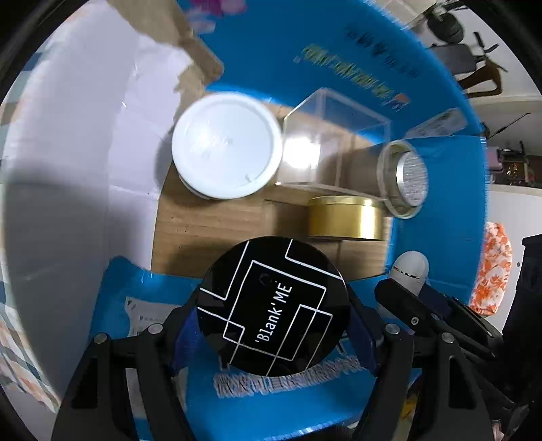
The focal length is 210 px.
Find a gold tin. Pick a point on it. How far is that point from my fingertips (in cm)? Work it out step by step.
Where the fingertips would meet: pixel (272, 285), depth ≈ 13.1 cm
Gold tin: pixel (346, 217), depth ≈ 12.2 cm
Ahead = object depth - fingertip depth = 12.2 - 13.1 = -0.9 cm
Right of the fingertips ≈ 4.5 cm
Down from the fingertips ≈ -4.3 cm
Straight-line distance = √(ahead² + right² + down²) = √((-0.9)² + 4.5² + (-4.3)²) = 6.3 cm
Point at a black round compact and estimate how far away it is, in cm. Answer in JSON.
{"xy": [274, 299], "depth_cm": 9.0}
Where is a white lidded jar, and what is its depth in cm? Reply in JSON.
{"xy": [227, 146], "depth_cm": 9.2}
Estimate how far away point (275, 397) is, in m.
0.090
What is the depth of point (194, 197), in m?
0.125
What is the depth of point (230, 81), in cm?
11.5
